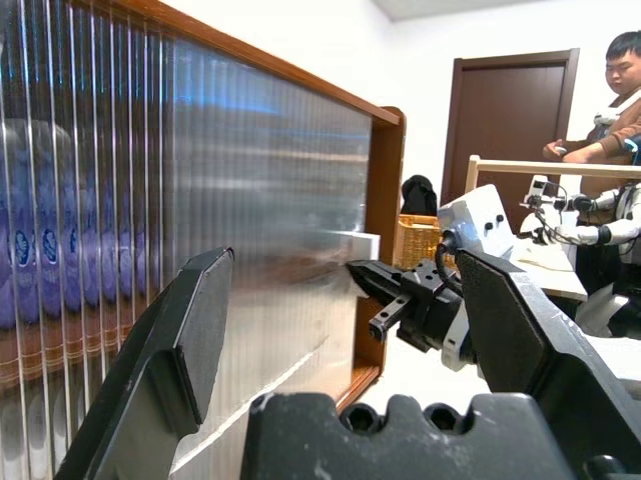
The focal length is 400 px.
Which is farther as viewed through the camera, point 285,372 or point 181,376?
point 285,372

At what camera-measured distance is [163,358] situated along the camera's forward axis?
67 millimetres

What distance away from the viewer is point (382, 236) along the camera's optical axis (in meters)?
0.448

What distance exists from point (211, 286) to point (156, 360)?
0.024m

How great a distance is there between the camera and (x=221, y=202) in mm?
247

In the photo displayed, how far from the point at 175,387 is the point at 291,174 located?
257 mm

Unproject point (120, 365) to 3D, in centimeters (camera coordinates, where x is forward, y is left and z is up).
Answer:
(6.5, 3.4, -2.1)

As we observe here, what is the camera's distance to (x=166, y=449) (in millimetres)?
71

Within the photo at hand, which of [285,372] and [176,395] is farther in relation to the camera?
[285,372]

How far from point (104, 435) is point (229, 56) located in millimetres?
227

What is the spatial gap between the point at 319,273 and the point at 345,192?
0.286 feet

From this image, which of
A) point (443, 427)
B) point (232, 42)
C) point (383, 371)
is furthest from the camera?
point (383, 371)

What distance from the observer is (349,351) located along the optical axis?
1.420 ft

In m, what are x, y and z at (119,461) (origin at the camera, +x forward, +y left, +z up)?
(0.062, 0.032, -0.036)

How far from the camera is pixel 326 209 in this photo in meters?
0.363

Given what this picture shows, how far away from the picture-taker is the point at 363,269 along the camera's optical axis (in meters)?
0.389

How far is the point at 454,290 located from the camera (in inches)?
12.44
